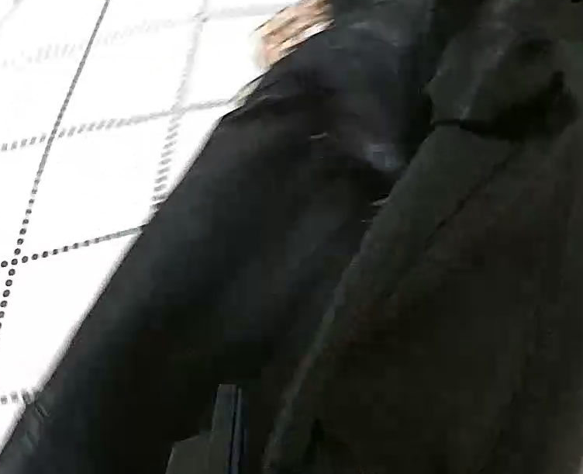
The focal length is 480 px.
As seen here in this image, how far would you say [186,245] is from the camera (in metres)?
0.197

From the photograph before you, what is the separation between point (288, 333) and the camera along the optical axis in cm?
19.2

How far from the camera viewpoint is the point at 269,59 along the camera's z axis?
25.8 cm

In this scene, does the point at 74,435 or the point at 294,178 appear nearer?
the point at 74,435

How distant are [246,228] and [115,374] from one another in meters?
0.083

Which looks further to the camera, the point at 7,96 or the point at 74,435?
the point at 7,96

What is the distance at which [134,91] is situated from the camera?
0.772 feet

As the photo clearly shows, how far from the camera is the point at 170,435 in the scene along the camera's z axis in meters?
0.172

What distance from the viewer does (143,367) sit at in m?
0.178

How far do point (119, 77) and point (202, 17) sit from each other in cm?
6.4

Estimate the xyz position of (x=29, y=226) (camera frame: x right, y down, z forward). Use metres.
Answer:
(-0.125, -0.007, 0.203)

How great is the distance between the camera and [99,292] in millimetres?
196

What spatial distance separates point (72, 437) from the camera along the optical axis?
0.164 m

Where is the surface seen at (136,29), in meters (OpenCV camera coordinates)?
(-0.087, -0.123, 0.246)

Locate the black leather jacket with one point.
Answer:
[467,228]

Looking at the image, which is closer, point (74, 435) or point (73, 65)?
point (74, 435)

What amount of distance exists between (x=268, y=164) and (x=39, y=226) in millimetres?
114

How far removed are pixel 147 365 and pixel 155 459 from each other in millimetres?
39
